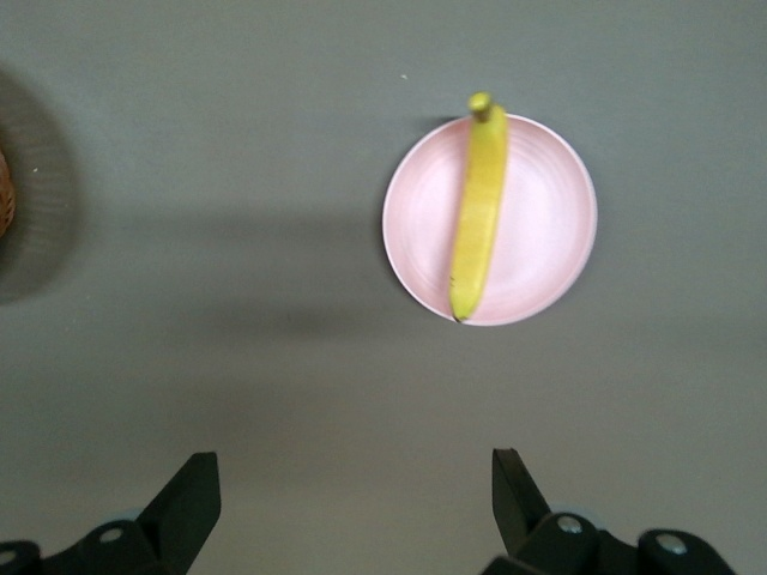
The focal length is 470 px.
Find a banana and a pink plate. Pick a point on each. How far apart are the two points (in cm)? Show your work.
Banana: at (485, 161), depth: about 42.1 cm
Pink plate: at (547, 224), depth: about 44.9 cm
Difference in the image plane: about 8.5 cm
Depth difference = 44.9 - 42.1 = 2.8 cm
Straight-line distance = sqrt(difference in the image plane^2 + depth difference^2) = sqrt(8.5^2 + 2.8^2) = 8.9 cm
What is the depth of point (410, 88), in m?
0.431
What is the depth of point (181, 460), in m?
0.529
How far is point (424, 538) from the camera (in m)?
0.544
